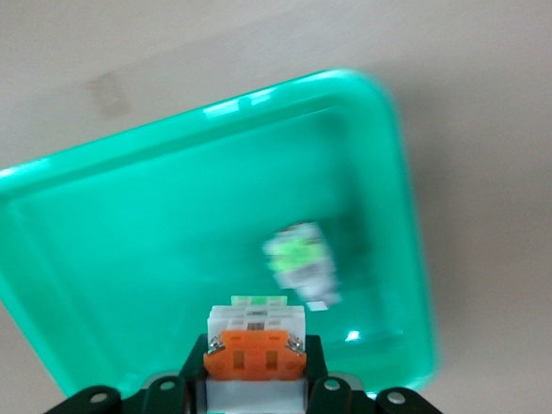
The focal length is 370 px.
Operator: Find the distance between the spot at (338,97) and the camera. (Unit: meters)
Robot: 0.224 meters
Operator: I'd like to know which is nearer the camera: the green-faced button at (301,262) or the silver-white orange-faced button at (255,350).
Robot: the silver-white orange-faced button
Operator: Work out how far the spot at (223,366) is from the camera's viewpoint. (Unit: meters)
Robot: 0.128 meters
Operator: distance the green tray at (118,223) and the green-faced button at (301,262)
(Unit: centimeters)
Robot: 14.9 centimeters
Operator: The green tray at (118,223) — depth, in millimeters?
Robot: 292 millimeters
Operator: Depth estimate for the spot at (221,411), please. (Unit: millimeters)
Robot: 131 millimeters
